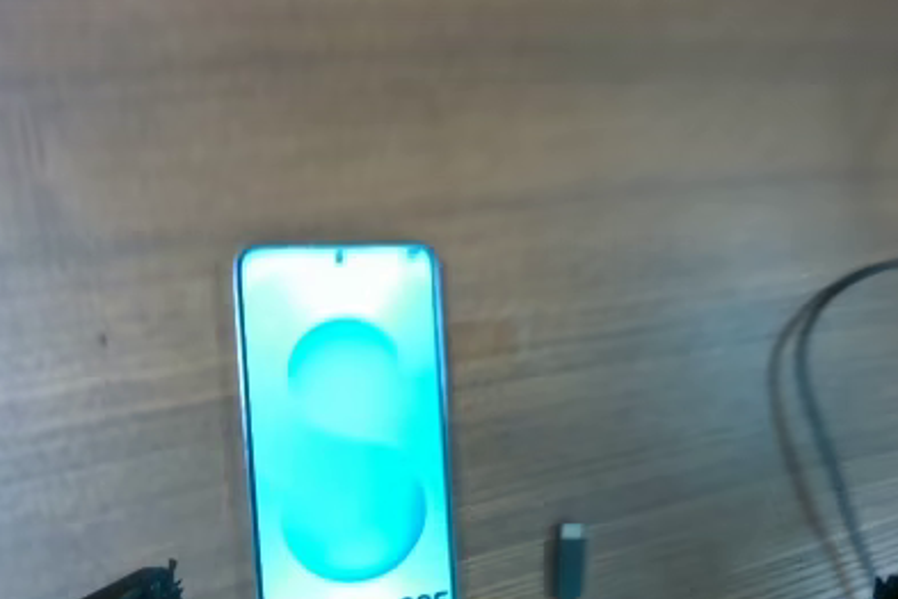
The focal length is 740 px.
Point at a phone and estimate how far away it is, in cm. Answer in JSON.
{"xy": [339, 305], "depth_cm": 26.4}
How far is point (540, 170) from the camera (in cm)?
30.1
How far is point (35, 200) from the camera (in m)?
0.24
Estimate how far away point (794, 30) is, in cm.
35.0
